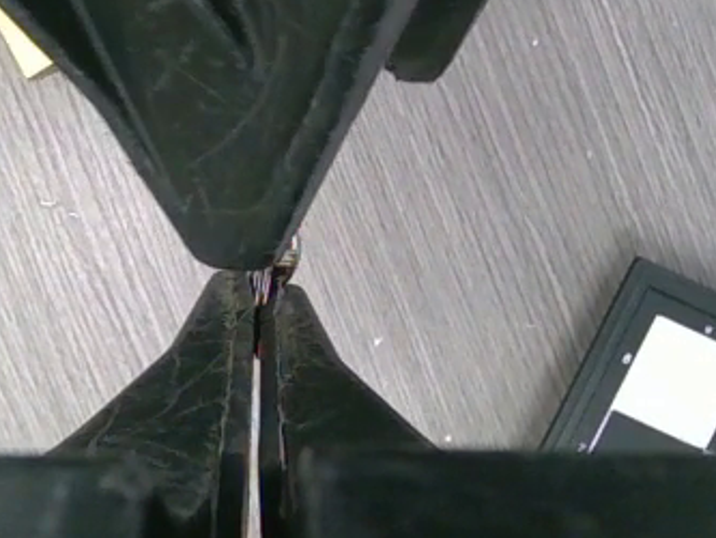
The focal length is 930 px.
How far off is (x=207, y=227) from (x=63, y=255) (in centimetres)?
23.7

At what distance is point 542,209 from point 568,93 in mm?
43

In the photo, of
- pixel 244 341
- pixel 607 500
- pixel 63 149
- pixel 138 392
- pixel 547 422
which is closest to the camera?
pixel 607 500

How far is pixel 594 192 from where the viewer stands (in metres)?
0.344

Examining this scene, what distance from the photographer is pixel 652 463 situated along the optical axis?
0.120 ft

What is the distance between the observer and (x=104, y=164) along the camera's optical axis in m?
0.333

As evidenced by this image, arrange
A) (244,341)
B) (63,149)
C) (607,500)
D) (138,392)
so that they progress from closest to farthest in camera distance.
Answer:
(607,500) < (138,392) < (244,341) < (63,149)

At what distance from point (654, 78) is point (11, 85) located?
23.3cm

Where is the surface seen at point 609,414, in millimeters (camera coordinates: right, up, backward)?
(86, -49, -335)

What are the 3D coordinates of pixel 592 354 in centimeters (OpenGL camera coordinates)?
(8.0, -2.8, -33.1)

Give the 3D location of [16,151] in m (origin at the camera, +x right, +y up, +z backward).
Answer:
(-0.126, 0.043, -0.331)

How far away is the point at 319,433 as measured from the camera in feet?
0.285

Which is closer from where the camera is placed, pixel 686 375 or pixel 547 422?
pixel 686 375

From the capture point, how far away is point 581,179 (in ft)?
1.125

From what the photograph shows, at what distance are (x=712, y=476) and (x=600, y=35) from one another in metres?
0.321

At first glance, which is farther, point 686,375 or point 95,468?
point 686,375

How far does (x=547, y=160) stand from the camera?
13.43 inches

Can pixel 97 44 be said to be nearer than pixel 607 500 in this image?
No

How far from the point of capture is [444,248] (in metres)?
0.344

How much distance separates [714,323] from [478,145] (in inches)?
3.97

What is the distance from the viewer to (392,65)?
0.514ft

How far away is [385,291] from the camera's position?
34.6cm

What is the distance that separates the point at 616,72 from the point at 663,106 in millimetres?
21
